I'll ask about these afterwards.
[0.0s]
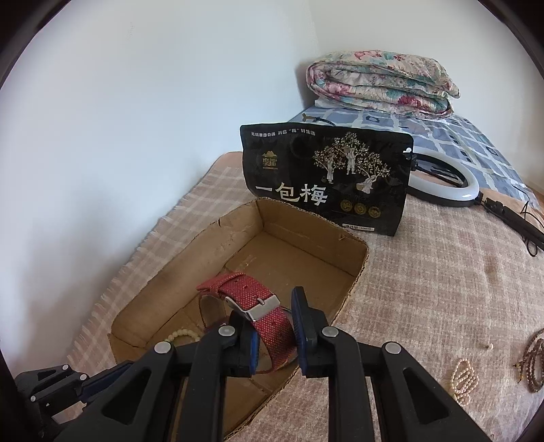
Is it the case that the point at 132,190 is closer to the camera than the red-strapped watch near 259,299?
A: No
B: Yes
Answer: A: No
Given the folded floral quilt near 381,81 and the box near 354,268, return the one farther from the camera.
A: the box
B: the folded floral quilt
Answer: B: the folded floral quilt
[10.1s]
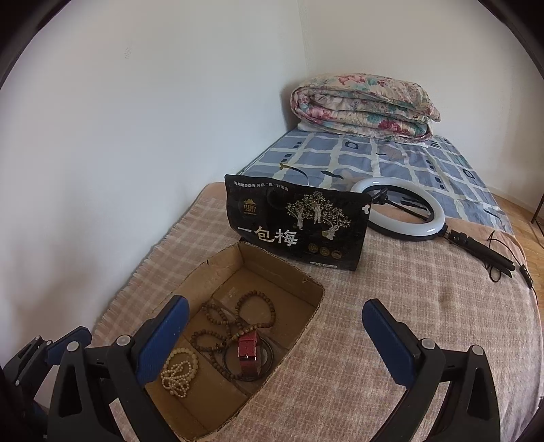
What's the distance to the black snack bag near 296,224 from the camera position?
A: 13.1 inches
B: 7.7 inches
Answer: A: 13.1 inches
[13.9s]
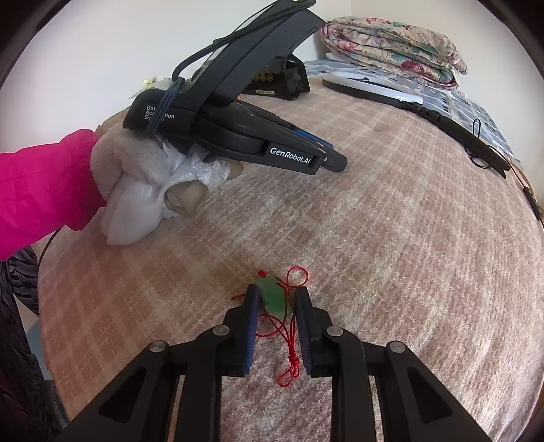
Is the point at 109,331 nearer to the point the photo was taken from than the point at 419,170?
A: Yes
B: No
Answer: A: Yes
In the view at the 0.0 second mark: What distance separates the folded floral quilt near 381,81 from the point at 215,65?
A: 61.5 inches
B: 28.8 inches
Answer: B: 28.8 inches
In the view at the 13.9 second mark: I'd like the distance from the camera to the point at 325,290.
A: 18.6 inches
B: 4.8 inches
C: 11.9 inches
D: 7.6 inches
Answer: B: 4.8 inches
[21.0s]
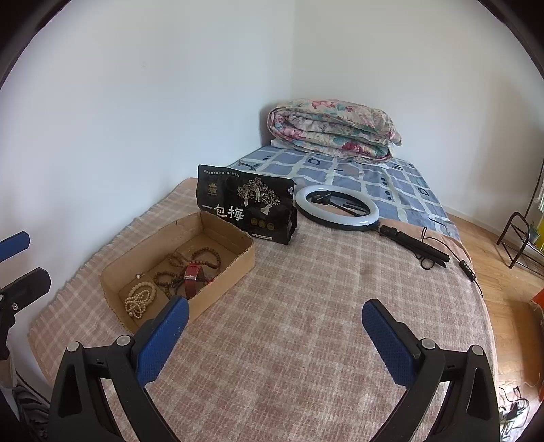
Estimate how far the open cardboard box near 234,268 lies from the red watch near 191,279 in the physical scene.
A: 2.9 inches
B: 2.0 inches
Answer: A: 2.9 inches
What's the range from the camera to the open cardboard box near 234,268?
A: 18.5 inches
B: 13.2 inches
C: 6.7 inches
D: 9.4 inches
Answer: B: 13.2 inches
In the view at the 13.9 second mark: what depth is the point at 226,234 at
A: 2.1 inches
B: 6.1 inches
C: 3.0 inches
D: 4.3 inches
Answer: B: 6.1 inches
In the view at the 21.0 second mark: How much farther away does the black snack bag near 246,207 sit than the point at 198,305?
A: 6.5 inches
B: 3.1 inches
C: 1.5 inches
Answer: A: 6.5 inches
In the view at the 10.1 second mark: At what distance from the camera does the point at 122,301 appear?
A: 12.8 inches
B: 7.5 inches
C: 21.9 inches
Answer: A: 12.8 inches
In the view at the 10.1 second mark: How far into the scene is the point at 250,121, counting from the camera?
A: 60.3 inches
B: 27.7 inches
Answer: B: 27.7 inches
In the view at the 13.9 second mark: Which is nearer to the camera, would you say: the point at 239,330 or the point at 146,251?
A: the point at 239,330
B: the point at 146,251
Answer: A: the point at 239,330
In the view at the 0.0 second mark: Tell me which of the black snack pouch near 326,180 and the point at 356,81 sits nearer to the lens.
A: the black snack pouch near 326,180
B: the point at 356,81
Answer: A: the black snack pouch near 326,180
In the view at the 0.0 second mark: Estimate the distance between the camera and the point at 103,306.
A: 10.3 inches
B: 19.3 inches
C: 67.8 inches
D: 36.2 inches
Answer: A: 10.3 inches
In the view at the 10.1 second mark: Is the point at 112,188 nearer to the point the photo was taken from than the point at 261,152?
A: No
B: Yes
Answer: B: Yes
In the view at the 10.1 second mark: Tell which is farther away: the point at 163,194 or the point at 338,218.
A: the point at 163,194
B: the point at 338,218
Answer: A: the point at 163,194
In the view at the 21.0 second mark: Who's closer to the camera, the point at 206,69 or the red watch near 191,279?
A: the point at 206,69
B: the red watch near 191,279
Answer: B: the red watch near 191,279
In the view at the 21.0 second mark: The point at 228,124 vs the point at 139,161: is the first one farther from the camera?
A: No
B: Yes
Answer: B: Yes
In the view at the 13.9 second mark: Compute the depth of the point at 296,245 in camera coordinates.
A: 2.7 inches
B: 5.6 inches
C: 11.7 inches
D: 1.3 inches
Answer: B: 5.6 inches
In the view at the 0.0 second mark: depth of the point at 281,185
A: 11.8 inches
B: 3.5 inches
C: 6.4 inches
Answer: A: 11.8 inches
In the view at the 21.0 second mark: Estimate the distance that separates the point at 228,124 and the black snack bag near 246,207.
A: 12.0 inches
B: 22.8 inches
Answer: B: 22.8 inches
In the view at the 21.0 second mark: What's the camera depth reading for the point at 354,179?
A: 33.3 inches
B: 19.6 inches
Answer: A: 33.3 inches
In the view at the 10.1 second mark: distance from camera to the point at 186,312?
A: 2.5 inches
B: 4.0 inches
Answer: B: 4.0 inches
